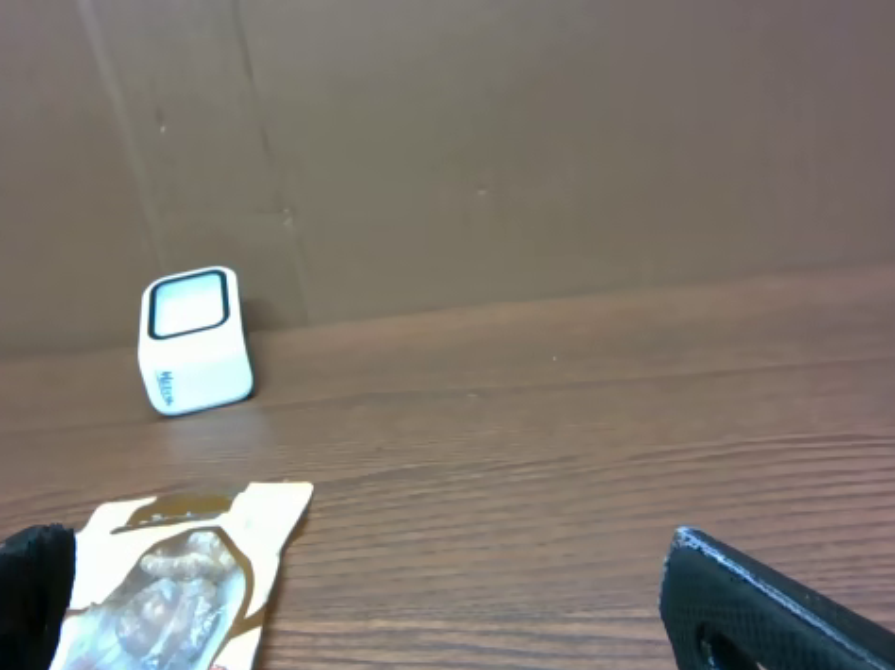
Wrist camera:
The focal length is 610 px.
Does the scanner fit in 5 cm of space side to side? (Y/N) N
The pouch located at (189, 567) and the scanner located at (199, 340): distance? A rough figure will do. ~23 cm
